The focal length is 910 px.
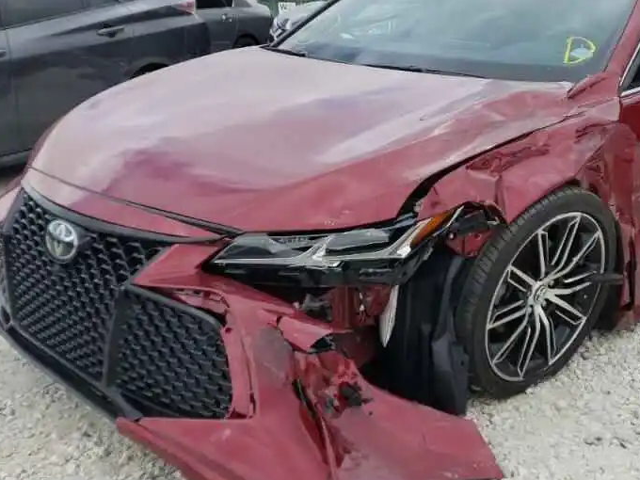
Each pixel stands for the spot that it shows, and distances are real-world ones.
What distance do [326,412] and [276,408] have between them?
0.41 feet

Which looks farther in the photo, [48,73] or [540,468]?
[48,73]

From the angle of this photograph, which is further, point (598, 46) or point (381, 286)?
point (598, 46)

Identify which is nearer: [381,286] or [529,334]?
[381,286]

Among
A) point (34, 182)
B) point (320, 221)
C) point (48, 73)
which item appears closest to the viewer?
point (320, 221)

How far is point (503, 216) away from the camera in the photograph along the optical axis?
2532mm

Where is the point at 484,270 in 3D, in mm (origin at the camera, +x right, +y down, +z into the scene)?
(467, 87, 2553)

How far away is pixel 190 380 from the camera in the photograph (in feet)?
7.50

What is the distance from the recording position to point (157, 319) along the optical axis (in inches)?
90.4

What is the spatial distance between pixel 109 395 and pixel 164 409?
0.59 feet

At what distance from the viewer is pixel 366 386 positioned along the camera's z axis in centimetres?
230

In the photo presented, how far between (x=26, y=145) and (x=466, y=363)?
3.82 m

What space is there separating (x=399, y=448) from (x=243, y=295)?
1.82 ft

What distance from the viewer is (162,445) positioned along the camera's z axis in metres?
2.19

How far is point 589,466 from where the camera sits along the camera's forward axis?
2.56 meters

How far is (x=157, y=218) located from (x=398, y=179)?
626 mm

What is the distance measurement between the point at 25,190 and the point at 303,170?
36.4 inches

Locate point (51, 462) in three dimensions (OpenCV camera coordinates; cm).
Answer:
(-77, 64, 273)

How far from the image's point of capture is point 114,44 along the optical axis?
236 inches

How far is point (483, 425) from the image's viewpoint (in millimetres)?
2743

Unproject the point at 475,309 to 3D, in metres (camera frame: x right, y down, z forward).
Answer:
(0.44, 0.20, 2.56)

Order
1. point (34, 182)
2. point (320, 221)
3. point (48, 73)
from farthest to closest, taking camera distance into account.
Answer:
point (48, 73)
point (34, 182)
point (320, 221)

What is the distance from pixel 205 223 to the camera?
2282 millimetres
